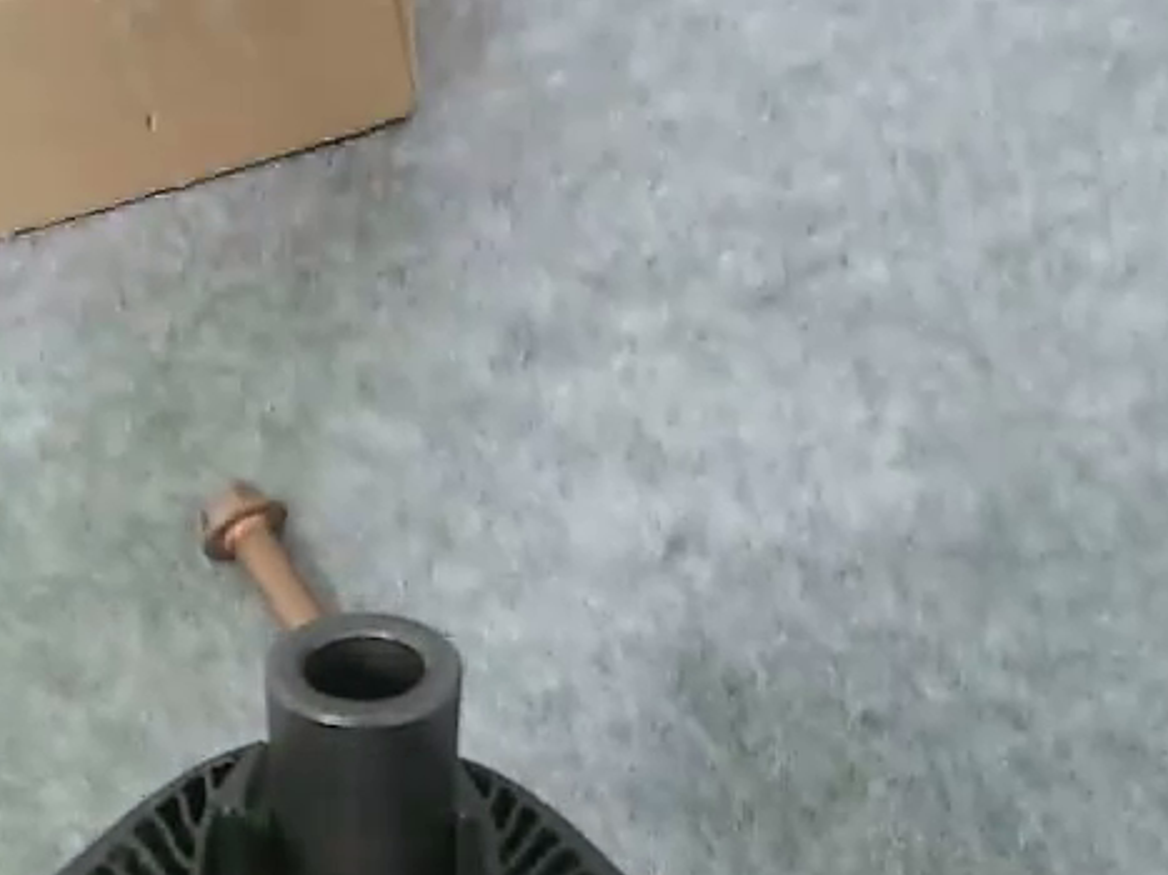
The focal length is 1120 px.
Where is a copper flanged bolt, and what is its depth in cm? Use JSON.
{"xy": [241, 523], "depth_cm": 24.8}
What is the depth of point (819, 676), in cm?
22.8
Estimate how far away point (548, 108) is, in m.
0.302
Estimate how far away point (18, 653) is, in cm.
25.8
